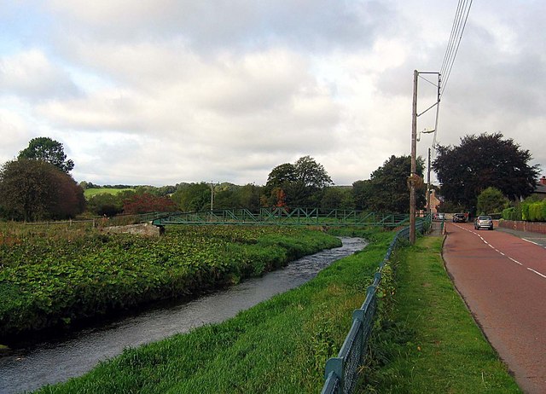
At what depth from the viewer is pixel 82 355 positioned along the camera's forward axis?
10.6 metres

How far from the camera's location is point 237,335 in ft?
34.4

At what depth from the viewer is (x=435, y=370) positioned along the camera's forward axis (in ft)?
20.5

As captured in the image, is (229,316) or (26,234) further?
(26,234)

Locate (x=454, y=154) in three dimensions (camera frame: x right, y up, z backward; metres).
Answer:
(27.60, 6.43, -67.56)

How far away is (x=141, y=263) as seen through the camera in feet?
62.5

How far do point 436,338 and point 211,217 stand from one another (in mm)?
33974

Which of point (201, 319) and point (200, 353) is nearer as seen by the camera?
point (200, 353)

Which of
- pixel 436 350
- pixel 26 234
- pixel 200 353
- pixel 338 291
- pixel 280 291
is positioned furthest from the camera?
pixel 26 234

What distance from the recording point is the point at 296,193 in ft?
261

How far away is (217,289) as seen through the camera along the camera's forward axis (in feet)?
63.6

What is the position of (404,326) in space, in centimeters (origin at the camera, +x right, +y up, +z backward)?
(248, -243, -836)

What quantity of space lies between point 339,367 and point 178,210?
7671 centimetres

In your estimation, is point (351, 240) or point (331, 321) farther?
point (351, 240)

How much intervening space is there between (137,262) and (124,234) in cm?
1255

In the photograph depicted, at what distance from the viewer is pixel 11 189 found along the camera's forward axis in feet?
147

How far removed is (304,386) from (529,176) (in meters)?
68.2

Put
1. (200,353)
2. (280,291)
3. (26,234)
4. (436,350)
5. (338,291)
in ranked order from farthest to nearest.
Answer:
(26,234) → (280,291) → (338,291) → (200,353) → (436,350)

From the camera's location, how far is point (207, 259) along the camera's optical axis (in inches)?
841

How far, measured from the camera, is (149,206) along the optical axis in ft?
219

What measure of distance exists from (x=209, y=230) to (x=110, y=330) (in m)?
28.7

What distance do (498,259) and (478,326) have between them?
12960 millimetres

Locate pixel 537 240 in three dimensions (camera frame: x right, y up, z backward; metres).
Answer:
(18.38, -2.99, -30.78)
